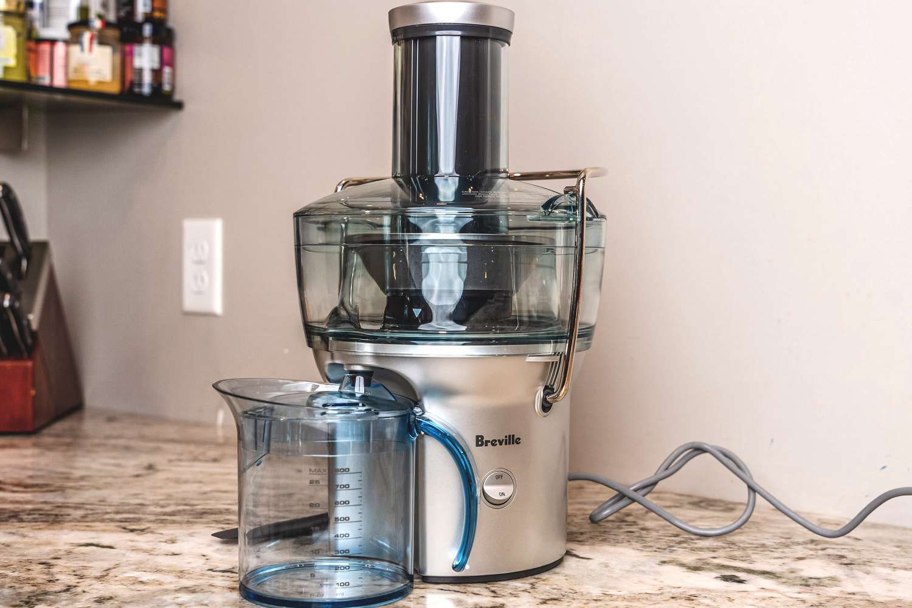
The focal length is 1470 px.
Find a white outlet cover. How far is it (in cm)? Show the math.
Pixel: (202, 266)
Endpoints: (202, 219), (202, 314)
Size in the image = 314 - 219 = 95 px
Actual size ~ 11.1 cm
Distance = focal length * actual size / size in the image = 1470 * 11.1 / 95 = 171.8 cm
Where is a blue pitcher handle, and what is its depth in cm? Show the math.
Pixel: (464, 474)
Endpoints: (422, 412), (464, 569)
Size in the image = sqrt((464 - 422)**2 + (569 - 412)**2) = 163 px
Actual size ~ 11.4 cm
Distance = focal length * actual size / size in the image = 1470 * 11.4 / 163 = 102.8 cm
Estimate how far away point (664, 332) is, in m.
1.356
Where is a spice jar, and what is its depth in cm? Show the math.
Pixel: (94, 56)
Endpoints: (89, 20), (98, 91)
Size in the image = sqrt((98 - 89)**2 + (91 - 20)**2) = 72 px
Actual size ~ 8.1 cm
Distance = focal length * actual size / size in the image = 1470 * 8.1 / 72 = 165.4 cm
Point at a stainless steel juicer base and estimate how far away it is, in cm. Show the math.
Pixel: (483, 427)
Endpoints: (425, 345), (536, 571)
Size in the image = sqrt((536 - 425)**2 + (571 - 345)**2) = 252 px
Actual size ~ 17.9 cm
Distance = focal length * actual size / size in the image = 1470 * 17.9 / 252 = 104.4 cm
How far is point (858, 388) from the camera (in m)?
1.260
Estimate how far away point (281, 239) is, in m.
1.638
